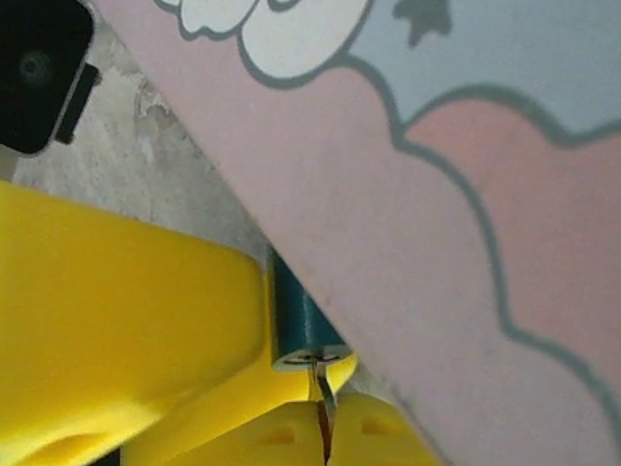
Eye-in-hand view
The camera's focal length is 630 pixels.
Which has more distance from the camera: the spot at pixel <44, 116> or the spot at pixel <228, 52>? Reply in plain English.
The spot at pixel <44, 116> is further.
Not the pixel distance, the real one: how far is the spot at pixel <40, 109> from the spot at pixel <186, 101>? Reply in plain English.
My estimate is 8.8 cm.
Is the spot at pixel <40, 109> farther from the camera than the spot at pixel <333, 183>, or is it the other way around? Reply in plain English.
That would be the spot at pixel <40, 109>.
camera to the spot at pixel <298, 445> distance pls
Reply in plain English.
Somewhere near 7.8 cm.
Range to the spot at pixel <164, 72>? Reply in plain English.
That's 7.4 cm.
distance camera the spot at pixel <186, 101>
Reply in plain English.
Roughly 6.9 cm from the viewpoint.
